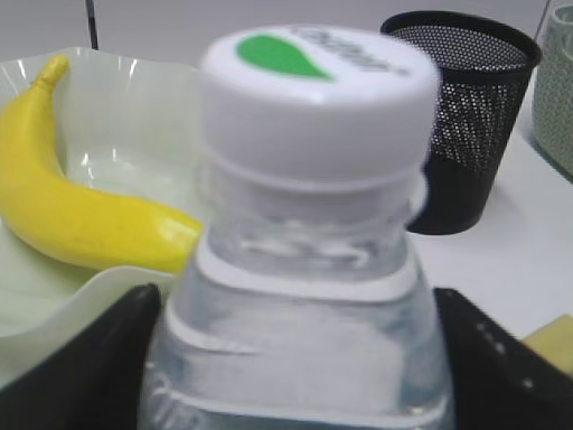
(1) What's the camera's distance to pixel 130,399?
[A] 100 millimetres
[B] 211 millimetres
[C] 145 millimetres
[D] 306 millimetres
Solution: [A]
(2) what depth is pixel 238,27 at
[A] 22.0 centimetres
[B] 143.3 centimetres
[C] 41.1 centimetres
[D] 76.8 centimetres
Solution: [C]
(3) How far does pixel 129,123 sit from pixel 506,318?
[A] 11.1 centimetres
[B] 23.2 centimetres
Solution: [B]
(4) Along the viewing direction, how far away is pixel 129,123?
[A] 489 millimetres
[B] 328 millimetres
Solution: [B]
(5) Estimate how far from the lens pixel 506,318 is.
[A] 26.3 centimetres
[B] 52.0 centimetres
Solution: [A]
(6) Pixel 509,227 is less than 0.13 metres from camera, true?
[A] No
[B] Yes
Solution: [A]
